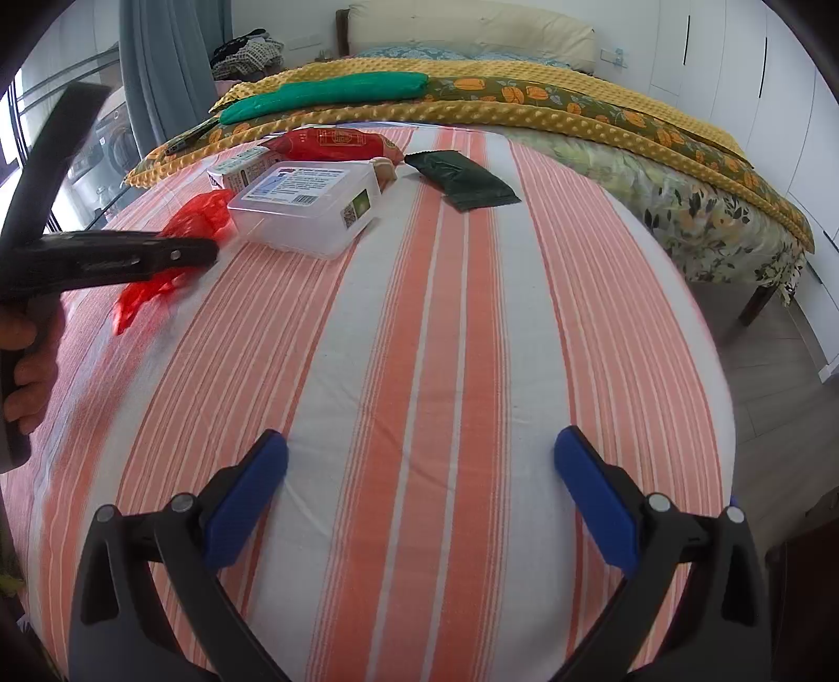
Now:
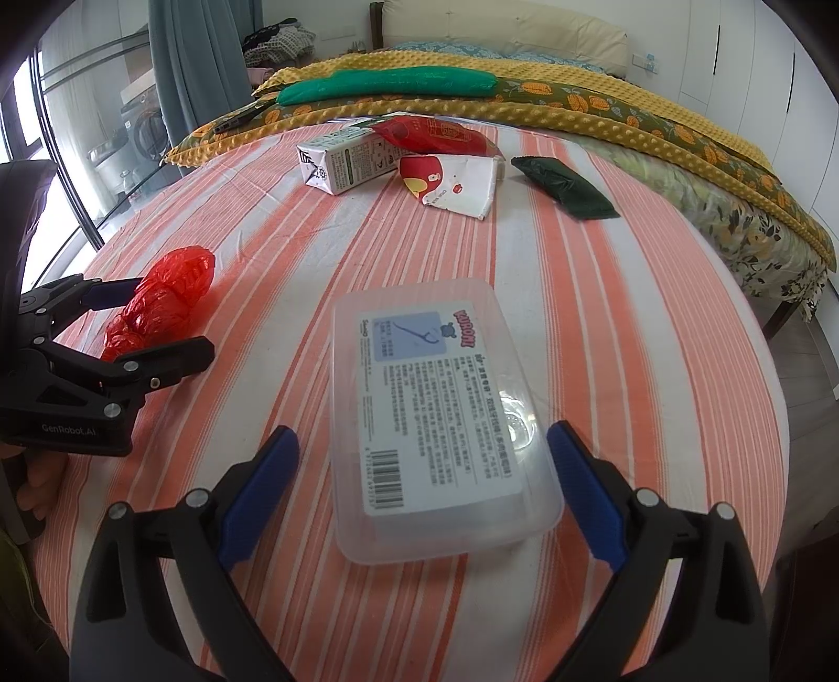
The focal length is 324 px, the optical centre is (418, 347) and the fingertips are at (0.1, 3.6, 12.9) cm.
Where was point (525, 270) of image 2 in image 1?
[377, 268]
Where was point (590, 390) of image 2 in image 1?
[412, 389]
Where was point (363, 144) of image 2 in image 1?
[258, 163]
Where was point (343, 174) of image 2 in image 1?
[241, 193]
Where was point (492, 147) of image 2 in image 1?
[390, 148]
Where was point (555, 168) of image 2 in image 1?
[446, 160]
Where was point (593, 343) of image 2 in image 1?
[431, 338]
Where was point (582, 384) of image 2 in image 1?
[404, 382]
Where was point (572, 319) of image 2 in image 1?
[414, 314]
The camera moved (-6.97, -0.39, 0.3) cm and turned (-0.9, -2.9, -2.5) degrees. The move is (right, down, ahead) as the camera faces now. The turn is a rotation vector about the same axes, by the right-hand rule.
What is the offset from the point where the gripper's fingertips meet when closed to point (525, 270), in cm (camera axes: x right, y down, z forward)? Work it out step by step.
Match in image 1: (377, 268)
Lens distortion: small
With the camera's turn undone = (377, 268) rotated by (0.9, 2.9, 2.5) degrees = (397, 262)
Parallax in x = 397 − 525 = -128 px
Pixels from centre = 397 − 418 = -21 px
Depth = (focal length × move right − pixels from centre × move ahead) ÷ parallax = (324 × (-6.97) − (-21) × 0.3) ÷ (-128) = (-2258.28 − (-6.3)) ÷ (-128) = -2251.98 ÷ (-128) = 17.6 cm
Right of the camera ≈ 6.1 cm
Down from the camera ≈ -4.4 cm
From the fingertips = (right, down, depth) − fingertips = (6.1, -4.4, 17.6) − (0.1, 3.6, 12.9) = (6.0, -8.0, 4.7) cm
If I closed now, would that point be between the fingertips? no
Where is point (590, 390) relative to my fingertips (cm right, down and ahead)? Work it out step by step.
Match in image 1: (412, 389)
Lens distortion: too large to triangulate
Depth by eye ≈ 12.3 cm
Right of the camera ≈ 7.3 cm
Down from the camera ≈ 1.8 cm
From the fingertips = (right, down, depth) − fingertips = (7.3, 1.8, 12.3) − (0.1, 3.6, 12.9) = (7.2, -1.8, -0.6) cm
If I closed now, would that point be between the fingertips? no
